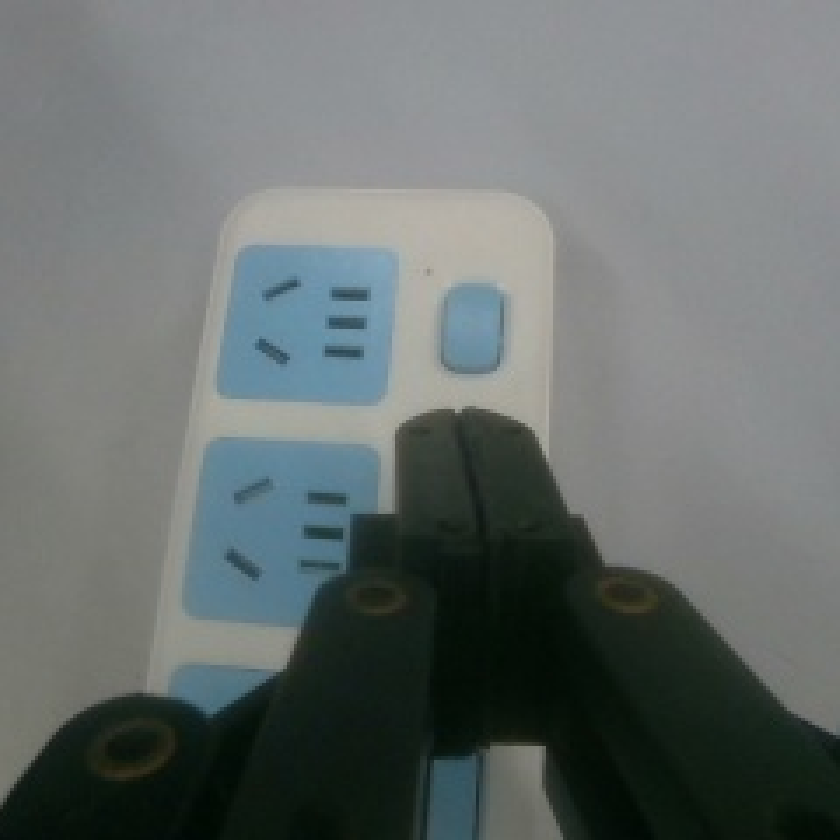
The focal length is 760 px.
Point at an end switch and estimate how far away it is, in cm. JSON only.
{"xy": [474, 323], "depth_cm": 14.8}
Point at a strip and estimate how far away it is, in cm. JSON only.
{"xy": [295, 246], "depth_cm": 15.8}
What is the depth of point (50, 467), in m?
0.18
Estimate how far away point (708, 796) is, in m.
0.05
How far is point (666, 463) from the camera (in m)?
0.17
